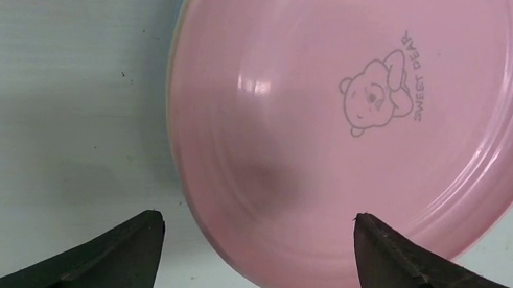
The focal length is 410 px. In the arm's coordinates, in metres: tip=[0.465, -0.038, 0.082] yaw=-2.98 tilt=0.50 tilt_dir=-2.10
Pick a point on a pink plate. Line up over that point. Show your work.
Pink plate: at (381, 68)
Spot straight below the gripper: (229, 172)
Offset right in the image ~ 0.078 m
Offset up in the image ~ 0.038 m
Image right, in the arm's axes = (cos(yaw), sin(yaw)) = (cos(-2.98), sin(-2.98)) = (-0.987, -0.161)
Image up, in the arm's axes = (-sin(yaw), cos(yaw)) = (0.161, -0.987)
Move = offset right * image right + offset up * image up = 0.078 * (-0.987, -0.161) + 0.038 * (0.161, -0.987) = (-0.071, -0.050) m
Target = tip + move = (0.465, -0.038) + (-0.071, -0.050) = (0.394, -0.088) m
Distance to move = sqrt((-0.071)**2 + (-0.050)**2) = 0.087 m
Already lined up (within 0.02 m)? 0.087 >= 0.02, so no
